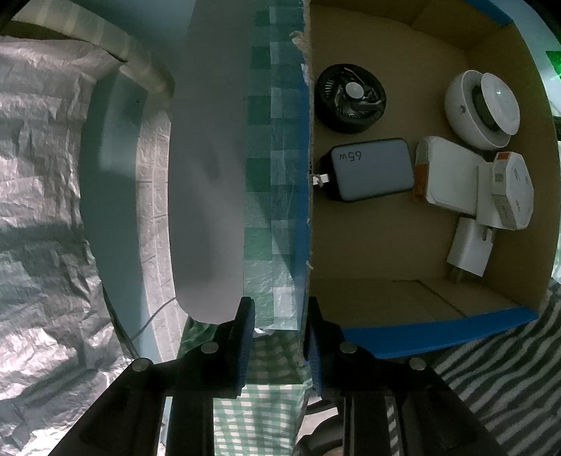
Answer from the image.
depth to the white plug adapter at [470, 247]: 16.9 cm.
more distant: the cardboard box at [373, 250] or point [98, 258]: Point [98, 258].
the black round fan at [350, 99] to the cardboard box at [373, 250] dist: 13.0 cm.
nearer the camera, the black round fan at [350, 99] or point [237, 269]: The black round fan at [350, 99].
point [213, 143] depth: 18.7 cm.
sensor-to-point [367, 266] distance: 19.9 cm.
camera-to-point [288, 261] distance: 20.2 cm.
